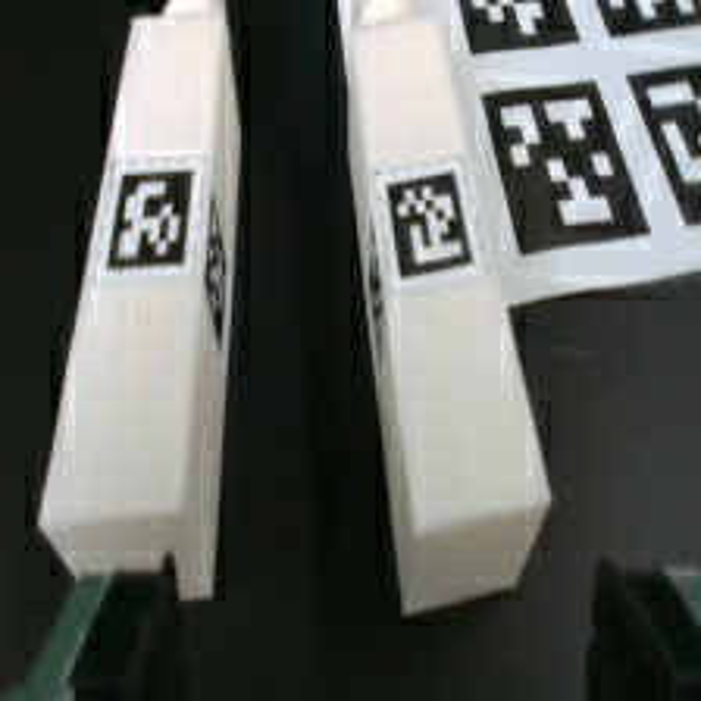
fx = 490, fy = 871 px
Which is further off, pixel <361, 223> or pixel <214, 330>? pixel <361, 223>
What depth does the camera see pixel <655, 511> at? about 139 millimeters
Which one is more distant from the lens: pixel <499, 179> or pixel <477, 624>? pixel <499, 179>
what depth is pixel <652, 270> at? about 168 millimeters
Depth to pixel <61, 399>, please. about 152 millimeters
